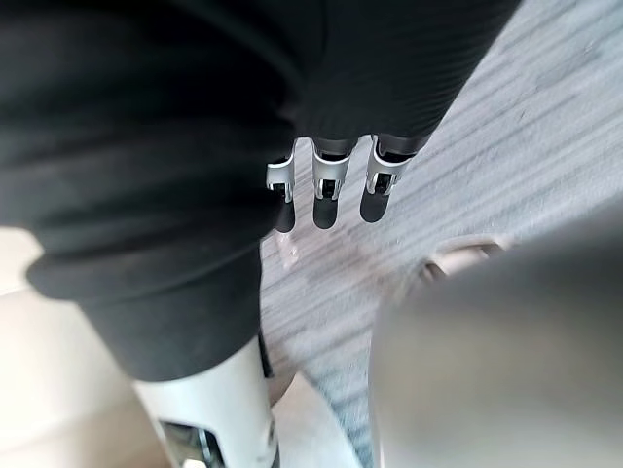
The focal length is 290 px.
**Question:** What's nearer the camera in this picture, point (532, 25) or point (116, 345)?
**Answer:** point (116, 345)

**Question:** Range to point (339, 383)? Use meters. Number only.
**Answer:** 0.550

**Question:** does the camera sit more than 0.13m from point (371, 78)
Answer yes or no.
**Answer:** no

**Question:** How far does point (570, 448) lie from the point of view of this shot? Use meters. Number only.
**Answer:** 0.078

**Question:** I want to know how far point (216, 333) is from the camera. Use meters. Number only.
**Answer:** 0.062

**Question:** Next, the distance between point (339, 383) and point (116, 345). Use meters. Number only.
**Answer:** 0.554

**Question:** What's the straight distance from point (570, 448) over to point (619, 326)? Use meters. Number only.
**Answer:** 0.037

